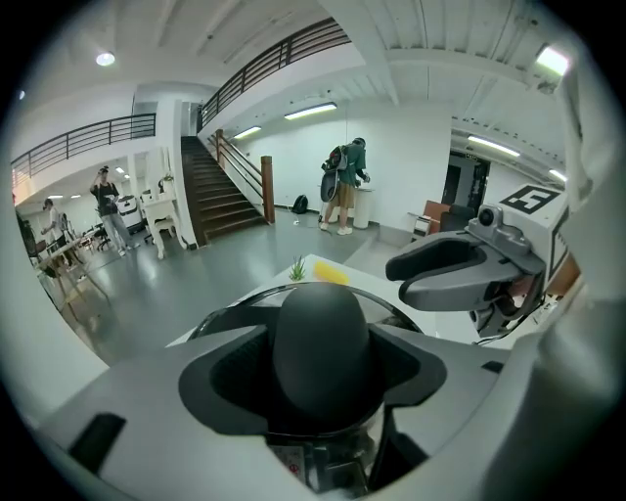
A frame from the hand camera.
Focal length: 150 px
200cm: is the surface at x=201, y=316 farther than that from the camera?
No
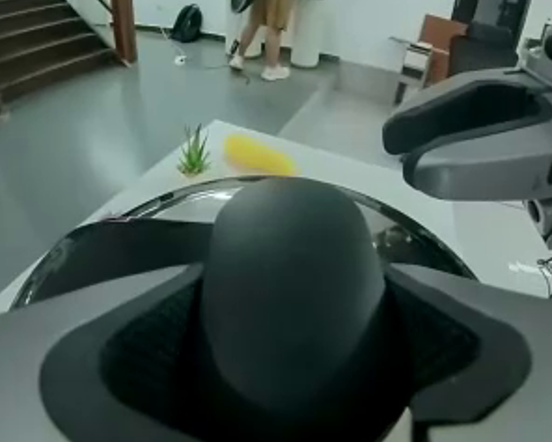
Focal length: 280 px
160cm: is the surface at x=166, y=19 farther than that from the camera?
Yes
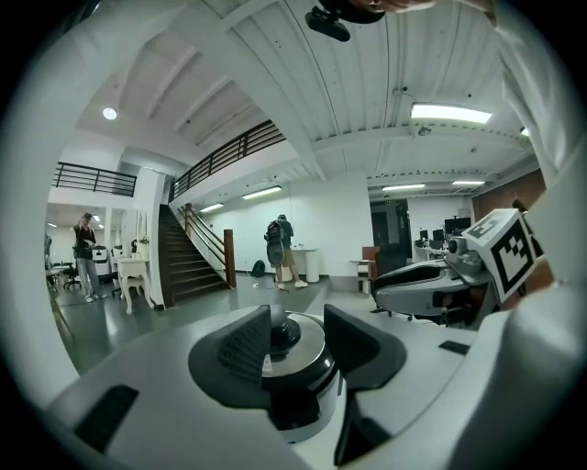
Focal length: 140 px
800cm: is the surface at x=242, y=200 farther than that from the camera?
No
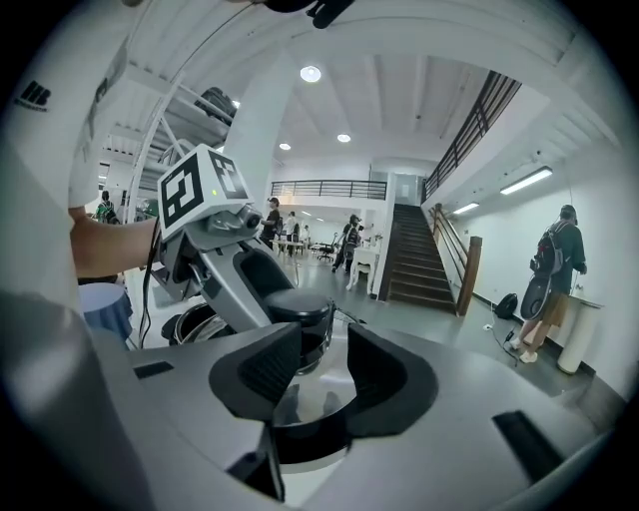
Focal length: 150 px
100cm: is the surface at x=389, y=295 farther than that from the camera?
Yes
